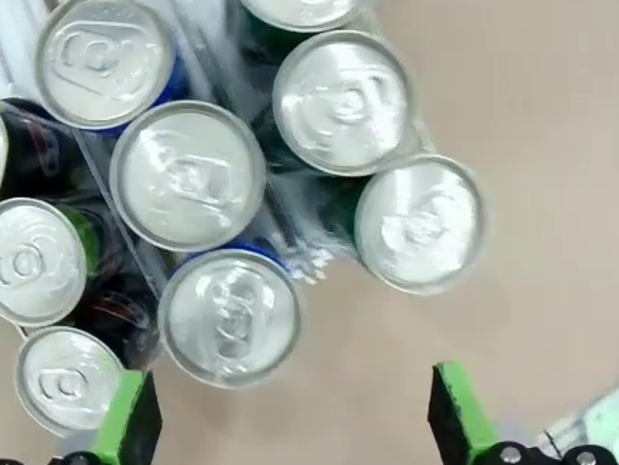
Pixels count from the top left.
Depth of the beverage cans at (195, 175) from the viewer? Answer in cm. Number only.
17.1
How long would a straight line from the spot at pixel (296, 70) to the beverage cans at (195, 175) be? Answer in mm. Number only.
50
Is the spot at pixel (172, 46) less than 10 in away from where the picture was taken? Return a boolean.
true
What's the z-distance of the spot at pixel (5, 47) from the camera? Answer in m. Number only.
0.274
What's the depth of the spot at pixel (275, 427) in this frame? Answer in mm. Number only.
338
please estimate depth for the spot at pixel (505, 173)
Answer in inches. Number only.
13.3
